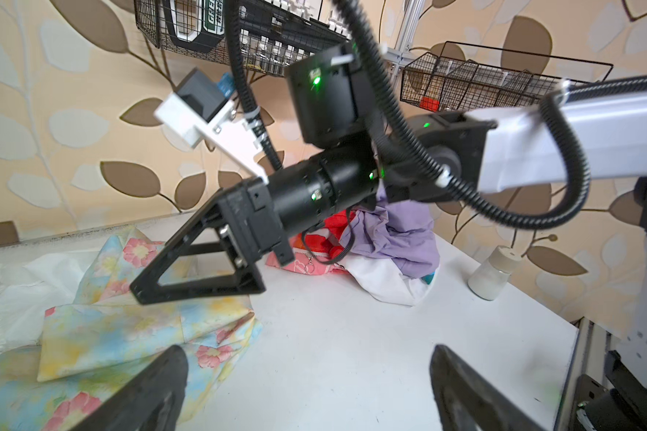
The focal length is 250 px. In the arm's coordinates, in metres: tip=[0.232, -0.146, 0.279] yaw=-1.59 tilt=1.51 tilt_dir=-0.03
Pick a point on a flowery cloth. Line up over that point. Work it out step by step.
Flowery cloth: at (33, 391)
Where the gripper would land: below the image
Error right in the image: about -0.232 m
Error up in the image: about 0.075 m
Image right, in the arm's axes = (cos(yaw), sin(yaw)) = (cos(-1.59), sin(-1.59)) = (-0.019, -1.000)
Image up, in the arm's axes = (-sin(yaw), cos(yaw)) = (1.000, -0.019)
Move = error right * image right + error up * image up = -0.232 * (-0.019, -1.000) + 0.075 * (1.000, -0.019) = (0.079, 0.231) m
Target = tip + move = (0.232, -0.146) + (0.079, 0.231) = (0.311, 0.085) m
Length of the move = sqrt(0.079^2 + 0.231^2) = 0.244 m
Lined up to begin with (within 0.02 m)? 0.244 >= 0.02, so no
